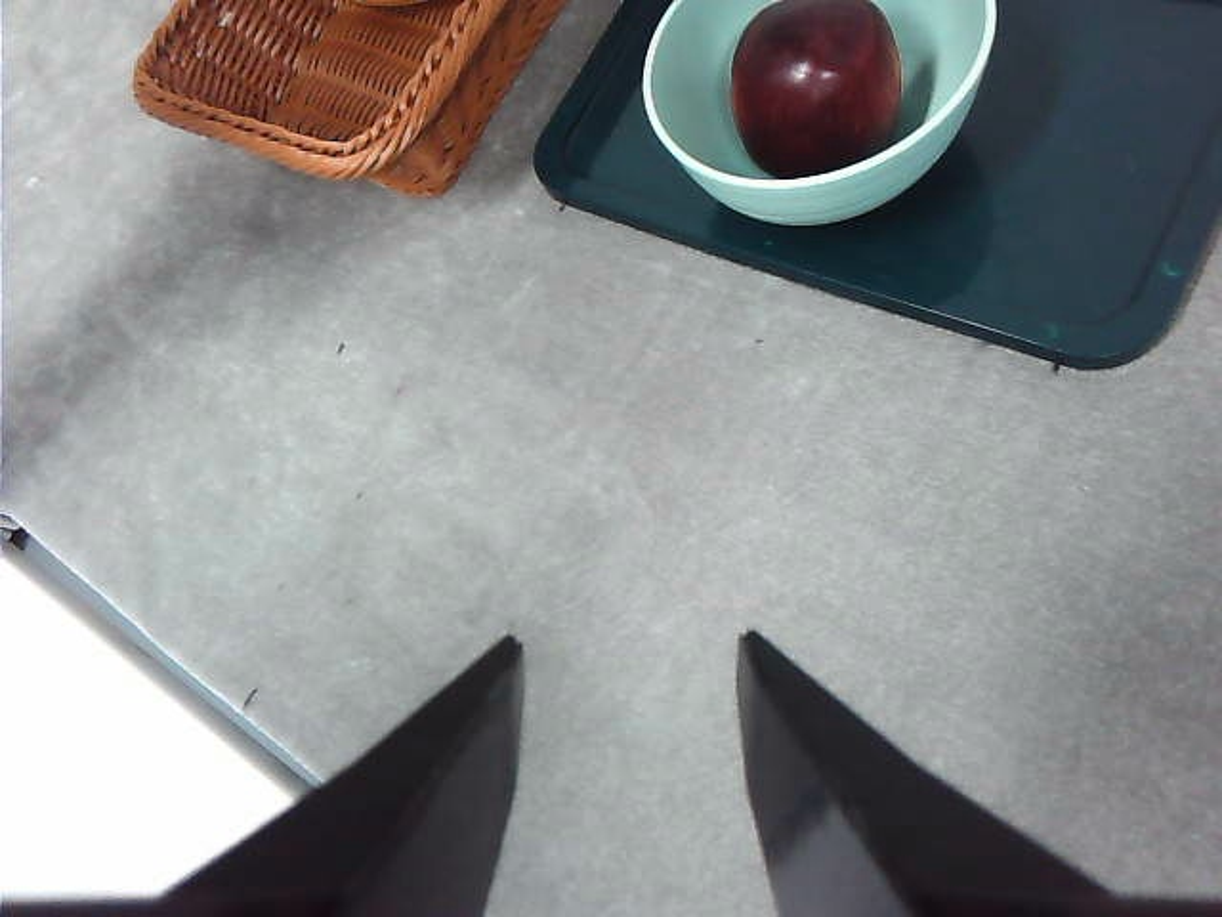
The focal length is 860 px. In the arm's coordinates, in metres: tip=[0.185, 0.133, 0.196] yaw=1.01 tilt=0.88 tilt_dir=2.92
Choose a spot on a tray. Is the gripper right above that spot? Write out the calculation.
Tray: pixel (1070, 230)
Going straight down, the gripper lands at: (833, 776)
Offset right in the image ≈ 0.100 m
Offset up in the image ≈ 0.176 m
Image right, in the arm's axes = (cos(yaw), sin(yaw)) = (cos(1.01), sin(1.01)) = (0.532, 0.847)
Image up, in the arm's axes = (-sin(yaw), cos(yaw)) = (-0.847, 0.532)
Move = offset right × image right + offset up × image up = 0.100 × (0.532, 0.847) + 0.176 × (-0.847, 0.532) = (-0.096, 0.178) m
Goal = tip + move = (0.185, 0.133) + (-0.096, 0.178) = (0.089, 0.311) m
Length of the move = √((-0.096)² + 0.178²) = 0.202 m
Lined up (within 0.02 m)? 0.202 ≥ 0.02, so no
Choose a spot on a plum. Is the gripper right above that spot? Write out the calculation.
Plum: pixel (816, 81)
Going straight down, the gripper lands at: (833, 776)
Offset right in the image ≈ 0.026 m
Offset up in the image ≈ 0.214 m
Image right, in the arm's axes = (cos(yaw), sin(yaw)) = (cos(1.01), sin(1.01)) = (0.532, 0.847)
Image up, in the arm's axes = (-sin(yaw), cos(yaw)) = (-0.847, 0.532)
Move = offset right × image right + offset up × image up = 0.026 × (0.532, 0.847) + 0.214 × (-0.847, 0.532) = (-0.167, 0.136) m
Goal = tip + move = (0.185, 0.133) + (-0.167, 0.136) = (0.018, 0.269) m
Length of the move = √((-0.167)² + 0.136²) = 0.215 m
Lined up (within 0.02 m)? 0.215 ≥ 0.02, so no
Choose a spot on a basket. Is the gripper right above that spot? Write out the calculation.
Basket: pixel (327, 79)
Going straight down, the gripper lands at: (833, 776)
Offset right in the image ≈ -0.226 m
Offset up in the image ≈ 0.352 m
Image right, in the arm's axes = (cos(yaw), sin(yaw)) = (cos(1.01), sin(1.01)) = (0.532, 0.847)
Image up, in the arm's axes = (-sin(yaw), cos(yaw)) = (-0.847, 0.532)
Move = offset right × image right + offset up × image up = -0.226 × (0.532, 0.847) + 0.352 × (-0.847, 0.532) = (-0.418, -0.004) m
Goal = tip + move = (0.185, 0.133) + (-0.418, -0.004) = (-0.233, 0.129) m
Length of the move = √((-0.418)² + (-0.004)²) = 0.418 m
Lined up (within 0.02 m)? 0.418 ≥ 0.02, so no
